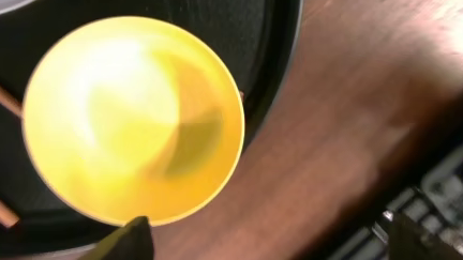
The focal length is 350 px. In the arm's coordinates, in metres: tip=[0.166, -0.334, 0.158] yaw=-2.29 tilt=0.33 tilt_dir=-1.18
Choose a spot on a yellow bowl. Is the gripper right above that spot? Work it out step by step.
Yellow bowl: at (133, 111)
Going straight down, the gripper lands at: (242, 136)
Offset right in the picture ≈ -0.072 m
Offset up in the picture ≈ 0.009 m
Picture right, in the arm's axes = (cos(yaw), sin(yaw)) = (cos(-2.29), sin(-2.29)) = (-0.659, -0.752)
Picture up, in the arm's axes = (-sin(yaw), cos(yaw)) = (0.752, -0.659)
Move = offset right × picture right + offset up × picture up = -0.072 × (-0.659, -0.752) + 0.009 × (0.752, -0.659) = (0.054, 0.048) m
Target = tip + move = (0.166, -0.334) + (0.054, 0.048) = (0.220, -0.286) m
Distance to move = √(0.054² + 0.048²) = 0.072 m
Lined up (within 0.02 m)? 0.072 ≥ 0.02, so no
